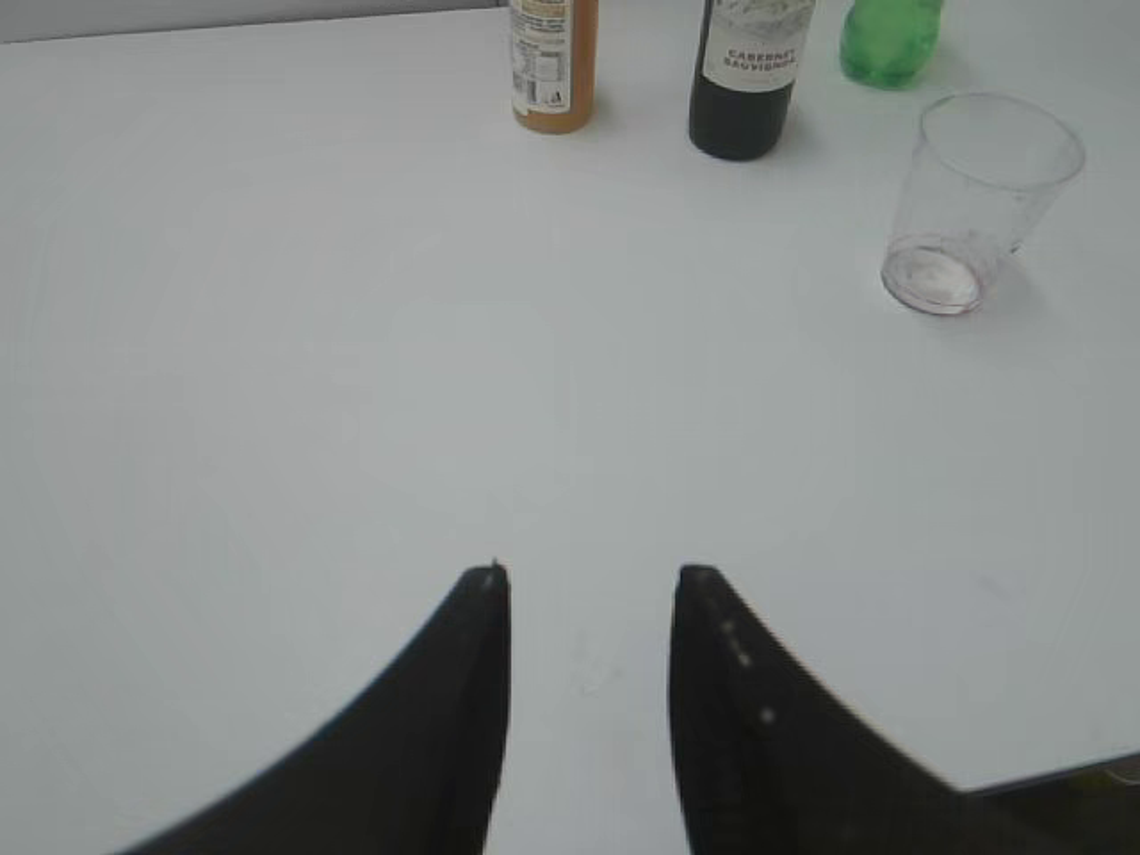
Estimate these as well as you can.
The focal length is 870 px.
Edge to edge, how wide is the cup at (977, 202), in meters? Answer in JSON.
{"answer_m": 0.062}
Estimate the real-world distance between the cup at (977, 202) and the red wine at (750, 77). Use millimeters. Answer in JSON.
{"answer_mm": 148}
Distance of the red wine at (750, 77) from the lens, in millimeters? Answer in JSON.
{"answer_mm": 474}
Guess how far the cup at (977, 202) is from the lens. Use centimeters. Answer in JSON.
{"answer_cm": 38.7}
